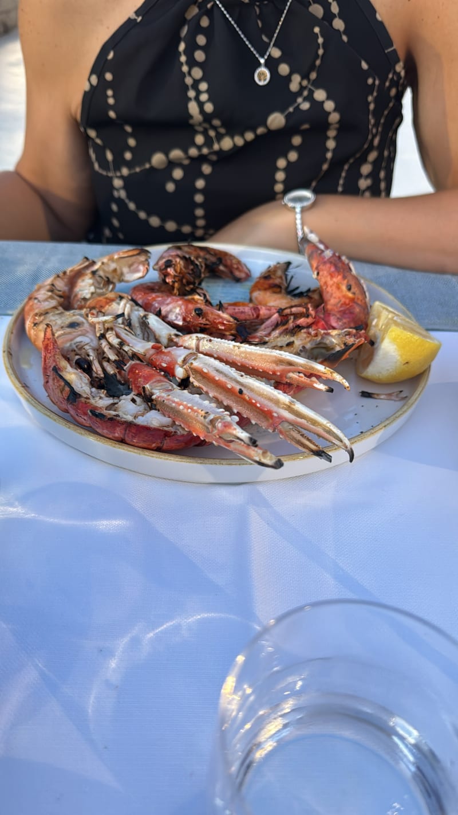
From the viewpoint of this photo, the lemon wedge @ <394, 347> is 56.1 cm away.
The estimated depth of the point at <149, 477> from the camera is 51.6 cm.
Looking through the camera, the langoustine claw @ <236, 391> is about 49.6 cm away.
